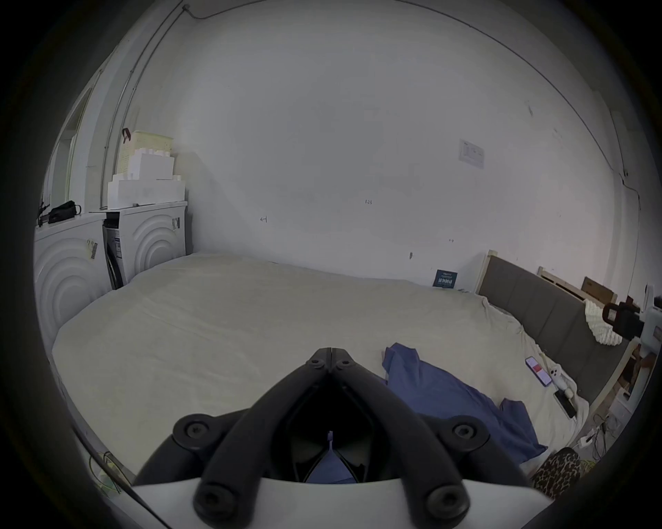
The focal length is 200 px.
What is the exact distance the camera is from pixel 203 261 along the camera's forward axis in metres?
0.966

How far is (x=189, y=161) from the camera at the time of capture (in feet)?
3.591

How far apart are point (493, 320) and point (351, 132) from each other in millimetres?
1331

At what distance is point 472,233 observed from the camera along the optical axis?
3.692ft

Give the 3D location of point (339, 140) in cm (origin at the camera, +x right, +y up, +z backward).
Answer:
(4.8, 75.6, -102.6)

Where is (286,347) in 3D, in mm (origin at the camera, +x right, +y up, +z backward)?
(-129, -235, -518)

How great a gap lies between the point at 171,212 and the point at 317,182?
3.174 ft

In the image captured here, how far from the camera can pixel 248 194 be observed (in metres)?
1.156

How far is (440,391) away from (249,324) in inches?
23.80

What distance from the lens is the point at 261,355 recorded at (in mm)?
467

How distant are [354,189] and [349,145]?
0.907 ft

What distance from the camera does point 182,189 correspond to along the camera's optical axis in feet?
3.454

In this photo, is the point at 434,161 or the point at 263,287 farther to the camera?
the point at 434,161

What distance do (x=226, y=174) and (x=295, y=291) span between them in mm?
967

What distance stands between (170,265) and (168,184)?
0.554 metres

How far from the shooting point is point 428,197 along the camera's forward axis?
1089mm

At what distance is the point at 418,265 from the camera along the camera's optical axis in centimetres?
122.0

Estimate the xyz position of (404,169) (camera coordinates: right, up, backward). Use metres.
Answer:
(0.448, 0.584, -1.052)

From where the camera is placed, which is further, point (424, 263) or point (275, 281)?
point (424, 263)

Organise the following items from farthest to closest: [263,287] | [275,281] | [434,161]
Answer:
[434,161], [275,281], [263,287]

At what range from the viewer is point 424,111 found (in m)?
0.910

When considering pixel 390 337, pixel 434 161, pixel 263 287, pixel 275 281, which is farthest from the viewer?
pixel 434 161

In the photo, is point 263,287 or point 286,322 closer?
point 286,322
